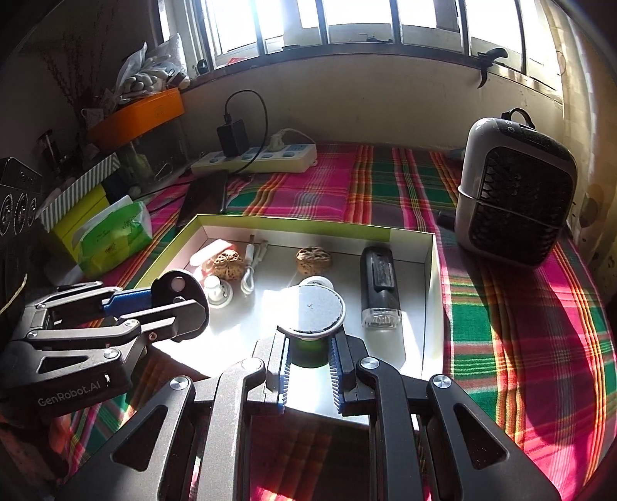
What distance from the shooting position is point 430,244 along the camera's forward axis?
0.179 m

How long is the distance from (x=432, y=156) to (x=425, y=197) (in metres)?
0.167

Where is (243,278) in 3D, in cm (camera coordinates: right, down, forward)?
(-5.4, 1.7, 19.8)

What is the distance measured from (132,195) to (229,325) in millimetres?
494

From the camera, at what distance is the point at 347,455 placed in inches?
4.06

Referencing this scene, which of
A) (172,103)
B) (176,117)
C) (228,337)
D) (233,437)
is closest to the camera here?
(233,437)

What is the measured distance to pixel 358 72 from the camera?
33.9 centimetres

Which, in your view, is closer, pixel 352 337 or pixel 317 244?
pixel 352 337

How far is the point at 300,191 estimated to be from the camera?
1.040ft

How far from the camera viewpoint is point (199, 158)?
55.2 centimetres

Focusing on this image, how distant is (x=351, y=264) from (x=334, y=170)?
0.697ft

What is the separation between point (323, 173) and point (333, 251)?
186 mm

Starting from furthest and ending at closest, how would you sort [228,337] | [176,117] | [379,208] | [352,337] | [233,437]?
1. [176,117]
2. [379,208]
3. [228,337]
4. [352,337]
5. [233,437]

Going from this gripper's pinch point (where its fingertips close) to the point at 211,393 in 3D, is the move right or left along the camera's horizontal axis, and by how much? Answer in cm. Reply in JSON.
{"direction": "left", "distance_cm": 3.4}

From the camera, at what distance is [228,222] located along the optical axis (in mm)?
237

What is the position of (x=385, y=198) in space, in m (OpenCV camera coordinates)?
(0.099, -0.076, 0.284)

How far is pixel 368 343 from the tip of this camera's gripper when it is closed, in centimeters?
5.5

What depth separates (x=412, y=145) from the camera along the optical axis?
408 mm

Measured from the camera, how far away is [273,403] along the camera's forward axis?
6.6 cm

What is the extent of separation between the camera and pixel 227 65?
385 millimetres

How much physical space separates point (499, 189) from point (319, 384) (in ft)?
0.666

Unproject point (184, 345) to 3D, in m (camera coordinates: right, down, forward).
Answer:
(-0.103, 0.073, 0.171)

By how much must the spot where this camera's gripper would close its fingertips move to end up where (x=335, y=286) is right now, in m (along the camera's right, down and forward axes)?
(0.022, -0.014, 0.065)

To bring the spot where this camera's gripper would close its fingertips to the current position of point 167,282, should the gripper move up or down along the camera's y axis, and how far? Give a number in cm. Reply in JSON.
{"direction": "up", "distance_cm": 2.1}

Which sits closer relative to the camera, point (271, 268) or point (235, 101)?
point (271, 268)

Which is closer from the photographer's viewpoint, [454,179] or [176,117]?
[454,179]

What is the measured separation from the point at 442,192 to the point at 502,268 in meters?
0.149
